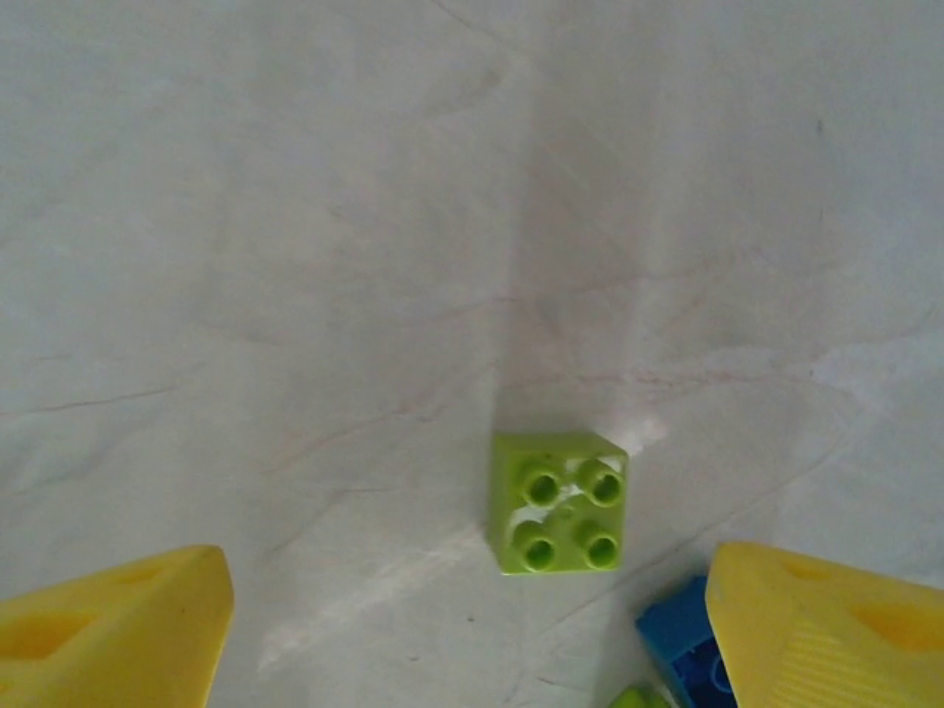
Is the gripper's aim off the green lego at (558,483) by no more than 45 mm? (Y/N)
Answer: Y
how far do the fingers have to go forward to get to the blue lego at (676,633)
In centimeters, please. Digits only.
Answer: 3.8
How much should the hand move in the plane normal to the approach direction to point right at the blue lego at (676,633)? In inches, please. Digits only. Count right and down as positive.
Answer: (2.2, 2.5)
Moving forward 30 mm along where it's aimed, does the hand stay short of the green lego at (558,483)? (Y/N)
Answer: Y
